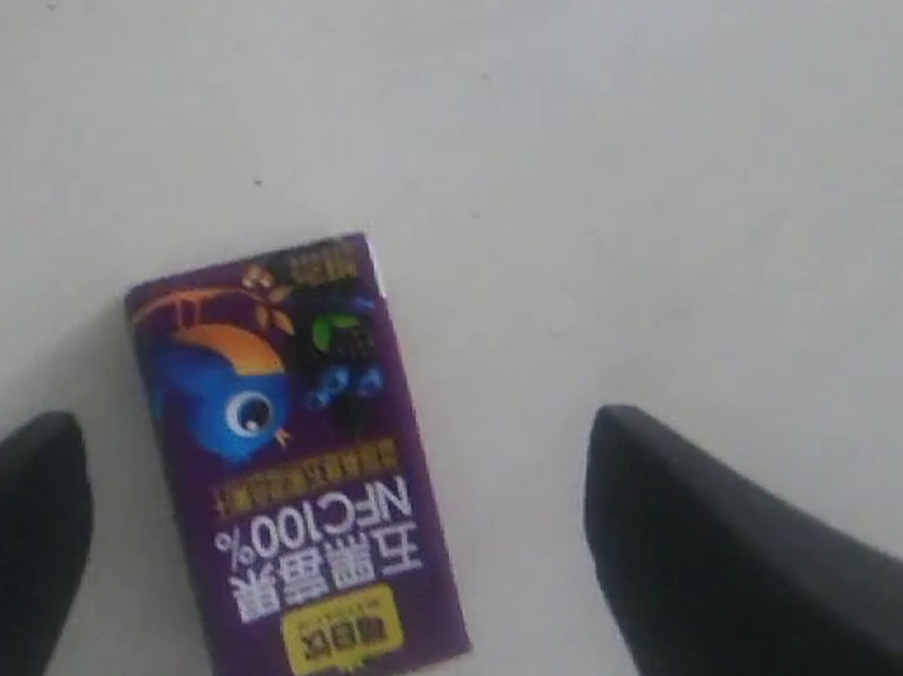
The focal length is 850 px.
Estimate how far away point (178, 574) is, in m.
0.17
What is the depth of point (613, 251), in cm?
19.0
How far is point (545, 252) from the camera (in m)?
0.19
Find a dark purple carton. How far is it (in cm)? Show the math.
Location: (267, 355)
Opposite edges: (174, 509), (421, 449)
Span in the image = √((421 - 174)² + (509 - 449)²) = 254 px
True span ≈ 4.4 cm
Depth = focal length · true span / span in the image = 850 · 4.4 / 254 = 14.7 cm
